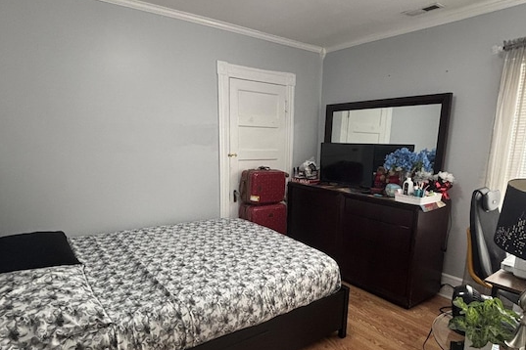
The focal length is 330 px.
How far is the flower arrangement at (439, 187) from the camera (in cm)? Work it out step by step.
Endpoints: (427, 177), (452, 188)
Physical size ~ 23.8 cm
Size in the image = sqrt((452 - 427)**2 + (188 - 177)**2) = 27 px
Depth = focal length * physical size / size in the image = 330 * 23.8 / 27 = 290.9 cm
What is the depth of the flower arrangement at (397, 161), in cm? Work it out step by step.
Endpoints: (384, 160), (414, 160)
Physical size ~ 28.7 cm
Size in the image = 414 - 384 = 30 px
Depth = focal length * physical size / size in the image = 330 * 28.7 / 30 = 315.7 cm
